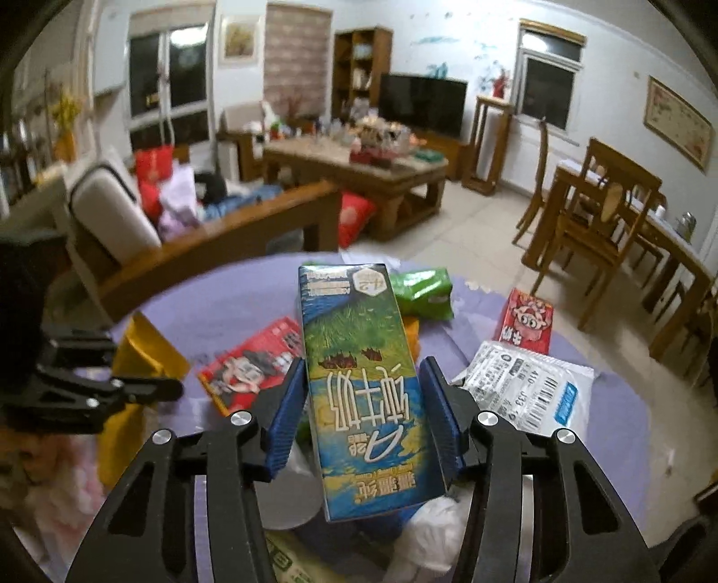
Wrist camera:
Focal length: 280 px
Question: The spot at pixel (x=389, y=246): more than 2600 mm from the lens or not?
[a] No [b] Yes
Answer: a

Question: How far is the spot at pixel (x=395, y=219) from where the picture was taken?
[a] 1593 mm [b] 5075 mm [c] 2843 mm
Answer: a

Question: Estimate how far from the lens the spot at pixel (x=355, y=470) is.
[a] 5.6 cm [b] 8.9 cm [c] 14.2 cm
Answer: b

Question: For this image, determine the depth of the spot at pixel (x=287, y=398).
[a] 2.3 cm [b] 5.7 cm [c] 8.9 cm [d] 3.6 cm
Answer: c

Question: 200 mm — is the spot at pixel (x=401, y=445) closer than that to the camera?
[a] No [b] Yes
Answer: b

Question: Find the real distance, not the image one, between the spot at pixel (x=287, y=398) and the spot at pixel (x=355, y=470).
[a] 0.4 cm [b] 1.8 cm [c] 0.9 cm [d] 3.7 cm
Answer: d

